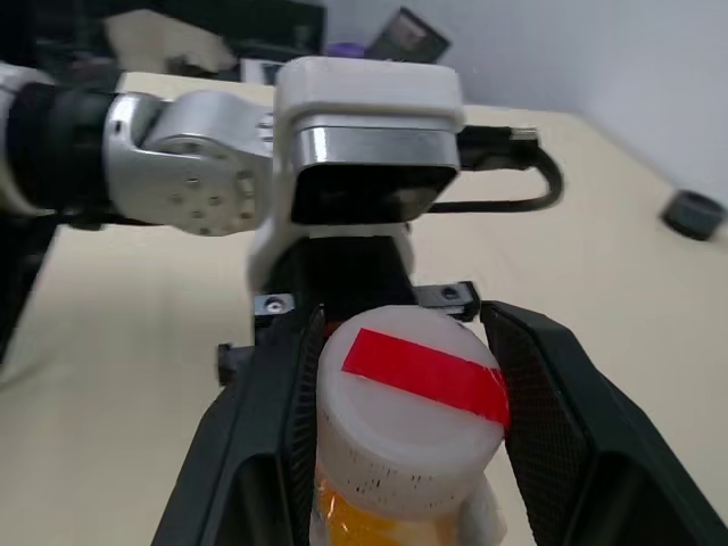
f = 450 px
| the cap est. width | 3.5 cm. |
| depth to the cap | 8.2 cm. |
